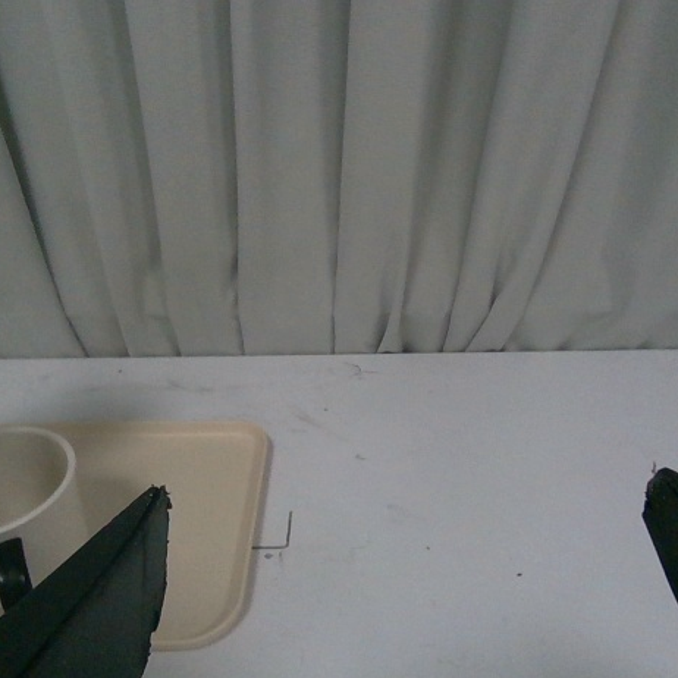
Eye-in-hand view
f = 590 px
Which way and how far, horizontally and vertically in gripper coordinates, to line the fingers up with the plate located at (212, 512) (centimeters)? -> Left 10.5 cm / down 26.0 cm.
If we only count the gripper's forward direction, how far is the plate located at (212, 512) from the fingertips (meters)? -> 0.256 m.
